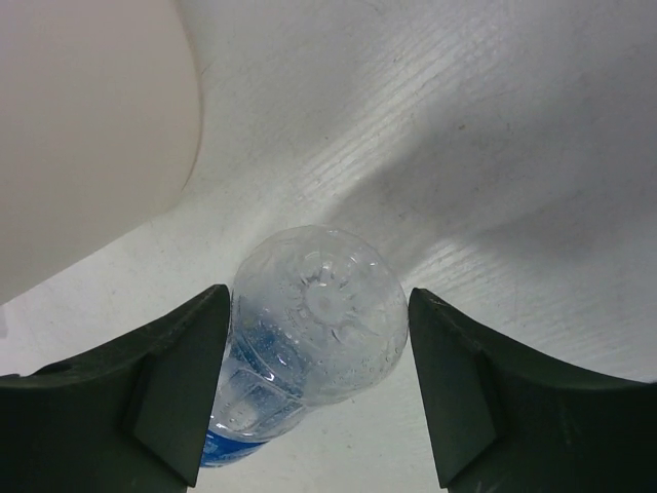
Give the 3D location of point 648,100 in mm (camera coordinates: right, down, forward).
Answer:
(101, -46, 126)

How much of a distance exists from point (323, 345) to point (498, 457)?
0.282 ft

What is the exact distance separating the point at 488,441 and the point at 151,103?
16.3 centimetres

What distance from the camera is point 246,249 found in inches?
8.52

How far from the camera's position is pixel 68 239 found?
0.156m

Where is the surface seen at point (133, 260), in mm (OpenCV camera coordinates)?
(-123, 10, 258)

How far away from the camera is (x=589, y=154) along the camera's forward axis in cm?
13.7

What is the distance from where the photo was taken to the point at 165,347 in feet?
0.291

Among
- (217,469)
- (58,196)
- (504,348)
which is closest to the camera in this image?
(504,348)

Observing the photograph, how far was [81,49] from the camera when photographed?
0.433 ft

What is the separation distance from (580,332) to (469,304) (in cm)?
4.4

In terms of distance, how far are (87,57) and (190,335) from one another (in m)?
0.102

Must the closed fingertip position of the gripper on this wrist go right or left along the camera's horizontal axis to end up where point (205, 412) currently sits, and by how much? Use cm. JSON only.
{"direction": "left", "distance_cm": 3.3}

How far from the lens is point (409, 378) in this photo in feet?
0.681

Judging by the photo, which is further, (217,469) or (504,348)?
(217,469)

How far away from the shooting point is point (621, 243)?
0.144 m

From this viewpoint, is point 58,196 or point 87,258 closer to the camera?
point 58,196

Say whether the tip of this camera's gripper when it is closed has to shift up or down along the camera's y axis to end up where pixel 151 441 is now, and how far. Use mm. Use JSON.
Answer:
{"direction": "down", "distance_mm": 21}

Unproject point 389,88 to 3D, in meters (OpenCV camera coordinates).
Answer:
(0.024, -0.060, 0.155)

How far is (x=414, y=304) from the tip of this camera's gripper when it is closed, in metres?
0.035

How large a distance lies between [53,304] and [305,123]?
0.901 feet

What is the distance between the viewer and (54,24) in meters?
0.124

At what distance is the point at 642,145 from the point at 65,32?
0.622ft

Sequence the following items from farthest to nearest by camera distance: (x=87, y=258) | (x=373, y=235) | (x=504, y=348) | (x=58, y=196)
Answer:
(x=87, y=258) → (x=373, y=235) → (x=58, y=196) → (x=504, y=348)

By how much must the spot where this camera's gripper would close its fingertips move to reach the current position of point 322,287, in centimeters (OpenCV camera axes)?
(0.2, -0.2, 0.8)

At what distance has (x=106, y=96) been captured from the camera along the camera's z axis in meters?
0.141

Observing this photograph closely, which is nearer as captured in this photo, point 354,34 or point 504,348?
point 504,348
